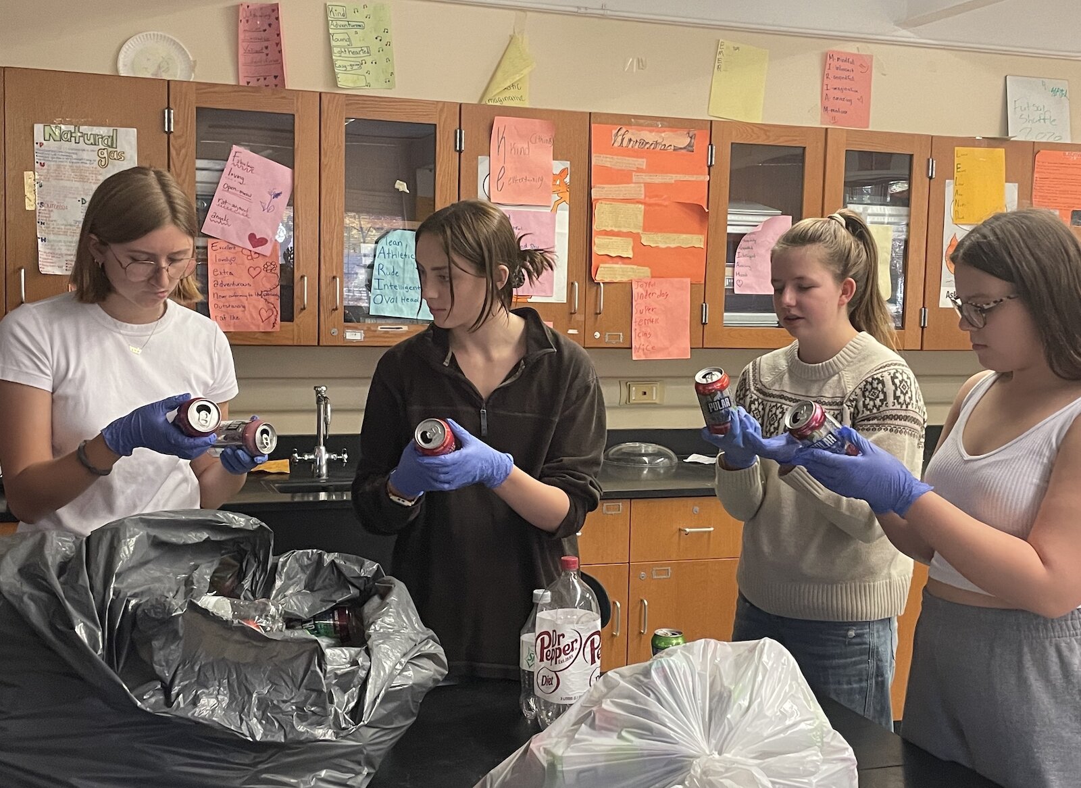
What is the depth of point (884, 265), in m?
3.496
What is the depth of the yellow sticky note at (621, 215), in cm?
329.1
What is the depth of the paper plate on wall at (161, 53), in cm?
312.9
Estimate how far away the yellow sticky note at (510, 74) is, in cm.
339.8
